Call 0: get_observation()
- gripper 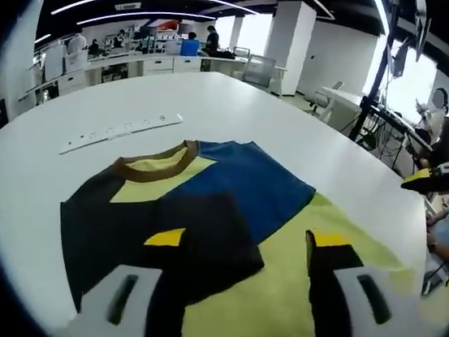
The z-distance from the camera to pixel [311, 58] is 348 cm.
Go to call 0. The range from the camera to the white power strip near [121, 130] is 30 cm.
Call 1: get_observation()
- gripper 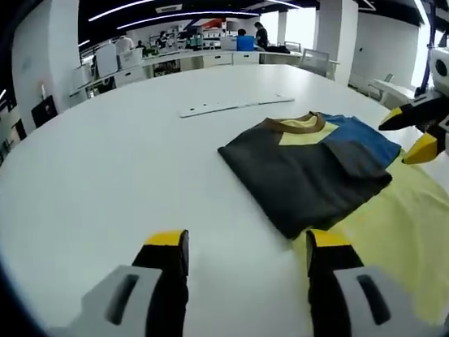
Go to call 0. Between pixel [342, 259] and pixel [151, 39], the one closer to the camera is pixel [342, 259].
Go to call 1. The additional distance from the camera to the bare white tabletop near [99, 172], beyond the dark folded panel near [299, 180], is 5 cm.
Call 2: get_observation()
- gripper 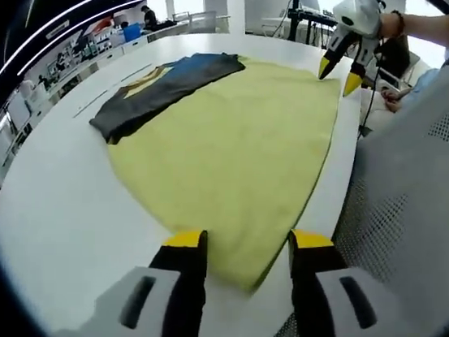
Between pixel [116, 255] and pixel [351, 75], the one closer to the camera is pixel [116, 255].
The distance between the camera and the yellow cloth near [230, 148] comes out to 18 cm.
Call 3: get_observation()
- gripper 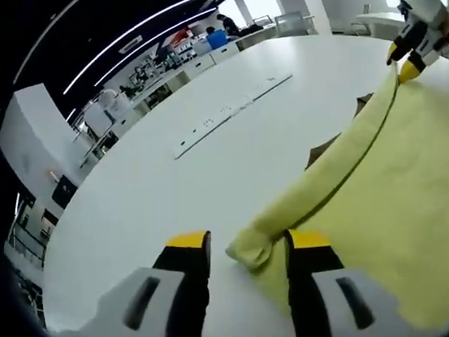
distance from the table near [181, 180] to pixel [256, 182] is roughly 12 cm
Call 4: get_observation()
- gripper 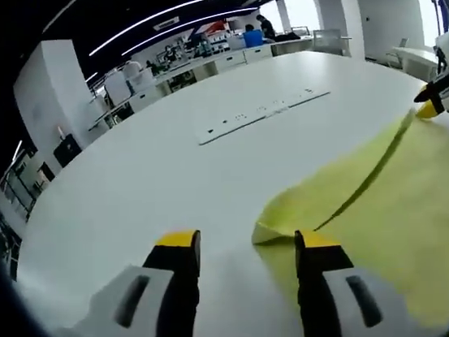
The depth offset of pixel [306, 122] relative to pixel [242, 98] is -15 cm.
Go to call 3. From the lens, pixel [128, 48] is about 390 cm away.
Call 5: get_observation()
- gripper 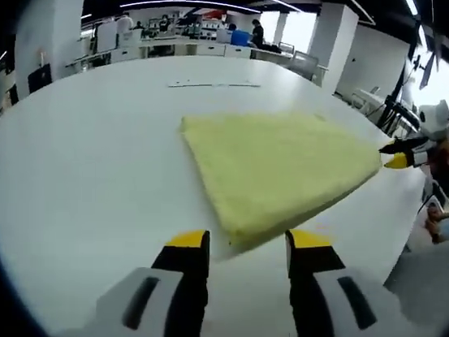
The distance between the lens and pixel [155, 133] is 26 cm.
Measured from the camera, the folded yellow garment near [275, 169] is 22 cm away.
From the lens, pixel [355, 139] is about 33 cm away.
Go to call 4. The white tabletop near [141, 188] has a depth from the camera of 27 cm.
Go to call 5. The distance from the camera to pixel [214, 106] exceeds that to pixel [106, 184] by 17 cm.
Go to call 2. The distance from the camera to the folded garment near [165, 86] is 28 cm.
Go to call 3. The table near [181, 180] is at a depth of 25 cm.
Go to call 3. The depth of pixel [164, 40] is 429 cm.
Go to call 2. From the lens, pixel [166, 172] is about 17 cm away.
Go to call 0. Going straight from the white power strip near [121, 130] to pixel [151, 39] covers 567 cm.
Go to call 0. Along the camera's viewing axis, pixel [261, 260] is 14 cm out.
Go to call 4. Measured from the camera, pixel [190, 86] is 71 cm away.
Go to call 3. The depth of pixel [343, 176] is 13 cm.
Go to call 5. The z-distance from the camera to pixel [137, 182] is 19 cm.
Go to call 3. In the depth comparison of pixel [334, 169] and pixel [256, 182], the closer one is pixel [334, 169].
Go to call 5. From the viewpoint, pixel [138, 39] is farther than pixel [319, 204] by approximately 131 cm.
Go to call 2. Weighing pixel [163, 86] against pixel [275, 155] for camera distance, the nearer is pixel [275, 155].
